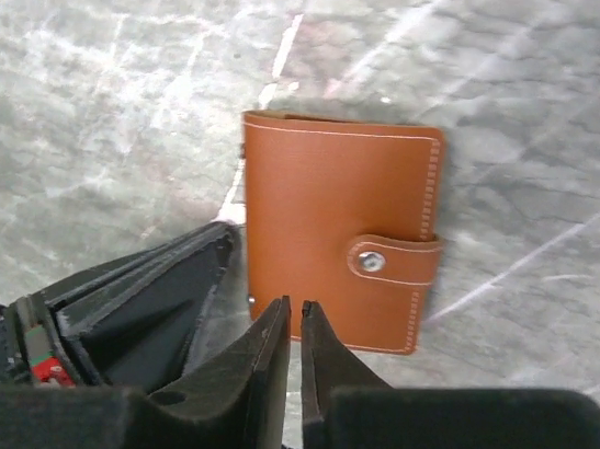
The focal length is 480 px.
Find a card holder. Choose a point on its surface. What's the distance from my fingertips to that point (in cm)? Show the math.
Where the fingertips would meet: pixel (294, 308), depth ≈ 14.9 cm
Card holder: pixel (343, 245), depth ≈ 19.8 cm
Ahead = object depth − fingertip depth = 19.8 − 14.9 = 4.9 cm
Right of the fingertips ≈ 1.9 cm
Down from the fingertips ≈ -2.0 cm
Straight-line distance = √(ahead² + right² + down²) = √(4.9² + 1.9² + (-2.0)²) = 5.6 cm
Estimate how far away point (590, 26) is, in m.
0.159
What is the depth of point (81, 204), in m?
0.237
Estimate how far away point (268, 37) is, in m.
0.182
